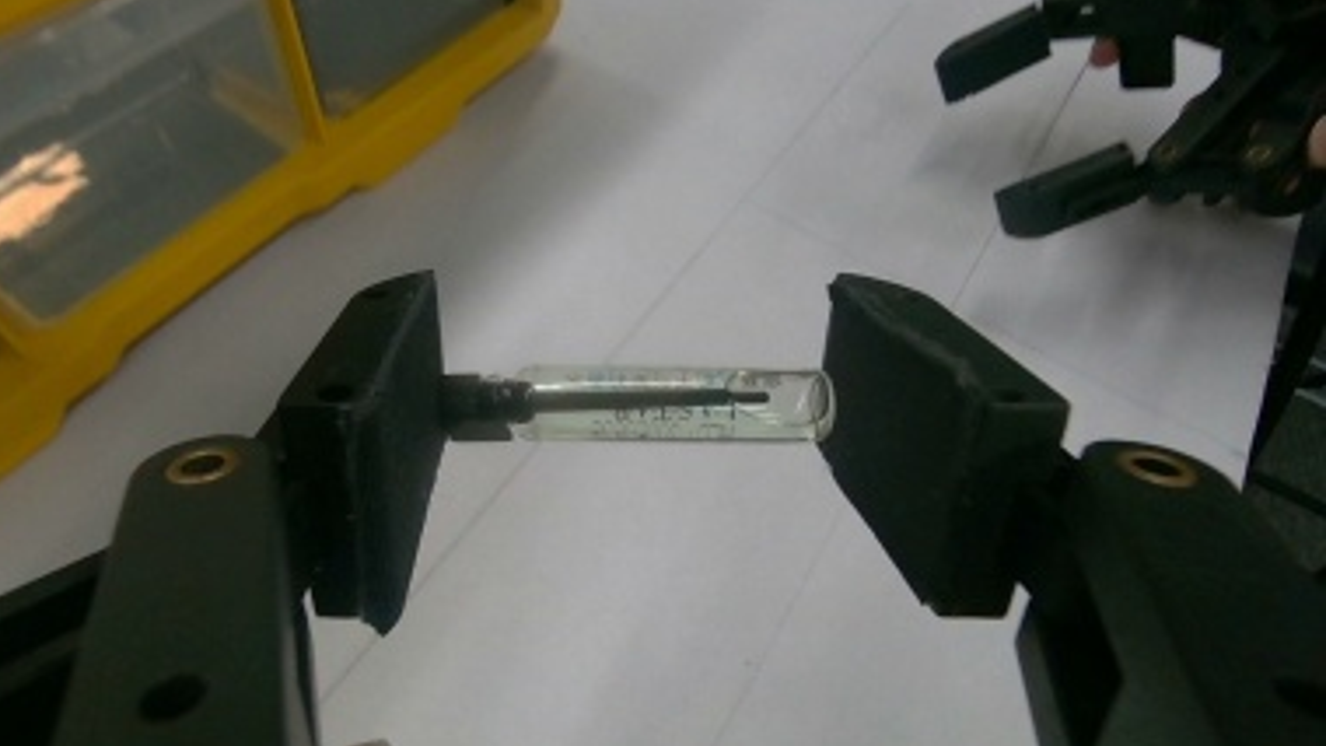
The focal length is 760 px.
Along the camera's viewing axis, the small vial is 9.2 cm out.
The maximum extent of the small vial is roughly 4.3 cm.
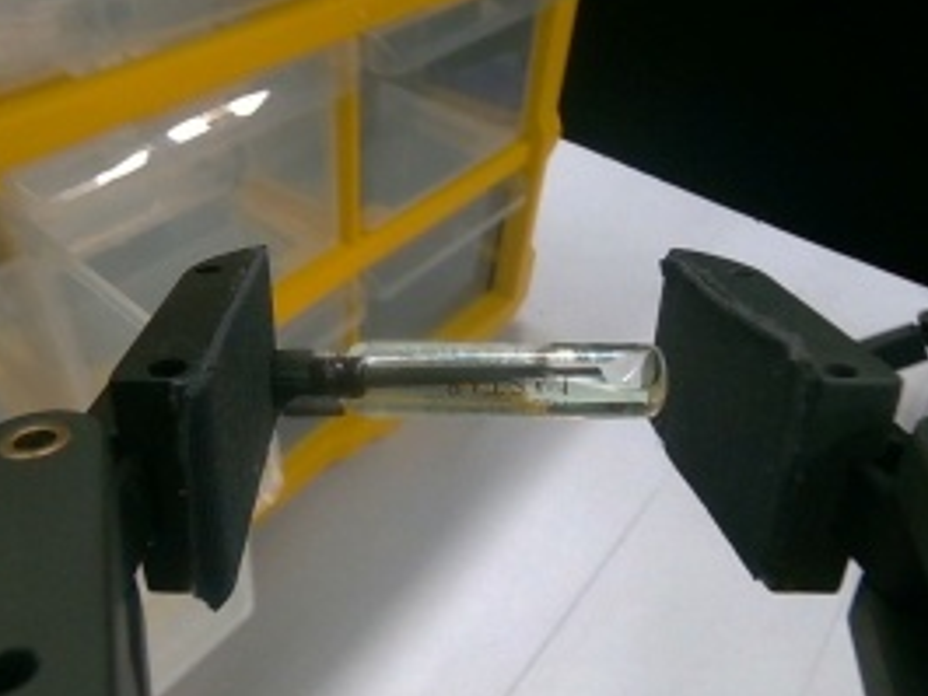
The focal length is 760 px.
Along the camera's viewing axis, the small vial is 9.2 cm out.
